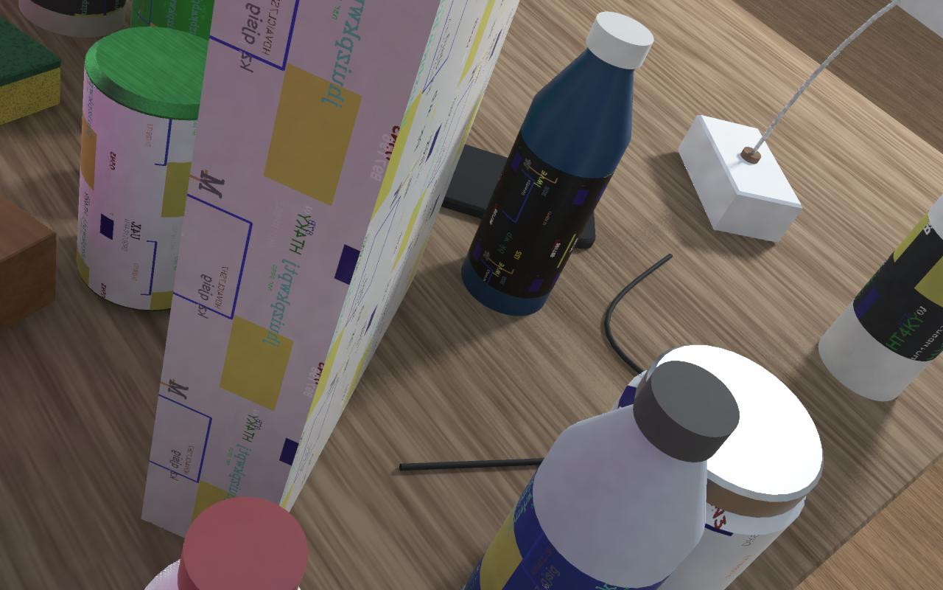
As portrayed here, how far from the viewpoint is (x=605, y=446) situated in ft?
0.954

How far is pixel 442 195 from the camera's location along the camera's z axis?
460mm

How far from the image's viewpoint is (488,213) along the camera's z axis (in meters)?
0.506

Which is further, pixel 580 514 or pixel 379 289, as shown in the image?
pixel 379 289

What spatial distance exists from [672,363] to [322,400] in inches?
4.87

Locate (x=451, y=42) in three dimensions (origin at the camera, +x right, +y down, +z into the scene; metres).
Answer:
(-0.006, -0.069, 0.247)

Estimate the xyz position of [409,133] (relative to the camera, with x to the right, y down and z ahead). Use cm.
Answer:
(-1.7, -4.4, 24.4)

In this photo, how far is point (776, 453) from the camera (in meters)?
0.357

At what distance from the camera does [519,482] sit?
441mm

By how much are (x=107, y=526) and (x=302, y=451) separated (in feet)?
0.306

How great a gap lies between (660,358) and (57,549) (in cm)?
25.0

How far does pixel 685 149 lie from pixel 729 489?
0.435 metres

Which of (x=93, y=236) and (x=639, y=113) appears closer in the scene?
(x=93, y=236)

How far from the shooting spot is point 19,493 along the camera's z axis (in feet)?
1.172

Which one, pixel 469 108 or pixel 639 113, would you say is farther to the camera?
pixel 639 113

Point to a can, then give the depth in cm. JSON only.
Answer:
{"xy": [137, 161], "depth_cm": 37.8}

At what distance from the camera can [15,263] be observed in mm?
388

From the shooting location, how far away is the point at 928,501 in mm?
1551
